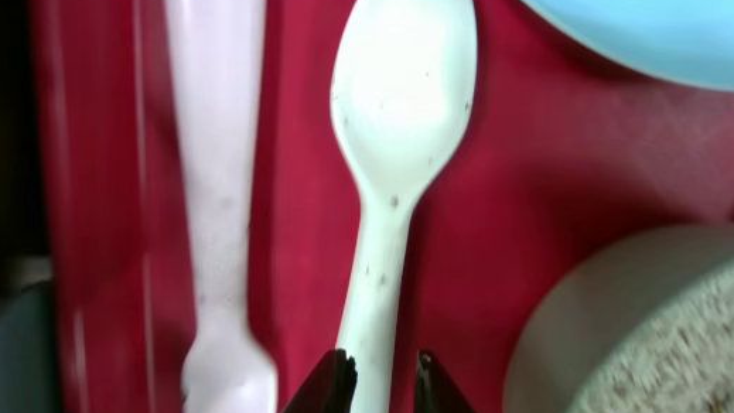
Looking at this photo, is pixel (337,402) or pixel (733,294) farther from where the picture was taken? pixel (733,294)
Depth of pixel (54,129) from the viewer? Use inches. 4.1
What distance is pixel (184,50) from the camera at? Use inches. 4.2
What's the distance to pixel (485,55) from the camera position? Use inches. 4.5
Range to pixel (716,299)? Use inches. 4.7
